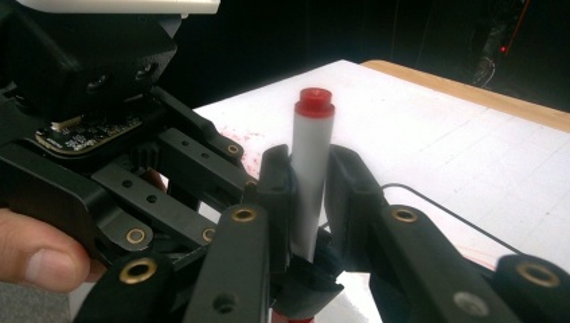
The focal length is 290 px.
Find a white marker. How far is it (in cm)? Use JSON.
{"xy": [313, 108], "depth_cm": 8.2}
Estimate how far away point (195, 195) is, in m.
0.137
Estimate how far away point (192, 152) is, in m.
0.129
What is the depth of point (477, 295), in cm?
4.7
